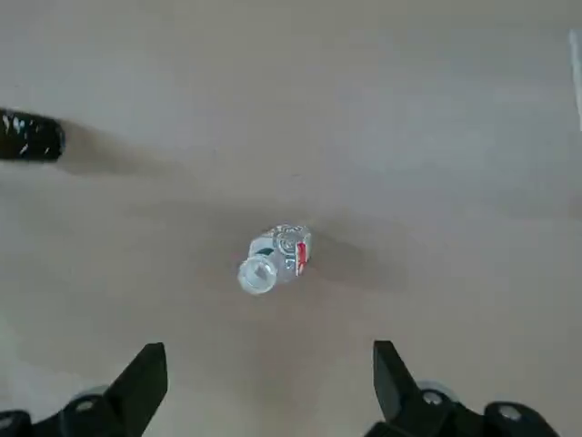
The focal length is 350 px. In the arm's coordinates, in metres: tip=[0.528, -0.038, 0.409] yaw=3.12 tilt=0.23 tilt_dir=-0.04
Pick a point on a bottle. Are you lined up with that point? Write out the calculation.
Bottle: pixel (279, 254)
Where the gripper would land: (347, 226)
Error right in the image ≈ -0.060 m
Error up in the image ≈ -0.009 m
Image right, in the arm's axes = (cos(yaw), sin(yaw)) = (cos(3.12), sin(3.12)) = (-1.000, 0.022)
Image up, in the arm's axes = (-sin(yaw), cos(yaw)) = (-0.022, -1.000)
Move = error right · image right + error up · image up = -0.060 · (-1.000, 0.022) + (-0.009) · (-0.022, -1.000) = (0.060, 0.008) m
Target = tip + move = (0.528, -0.038) + (0.060, 0.008) = (0.588, -0.030) m
Distance to move = √(0.060² + 0.008²) = 0.061 m
Lined up (within 0.02 m)? 0.061 ≥ 0.02, so no
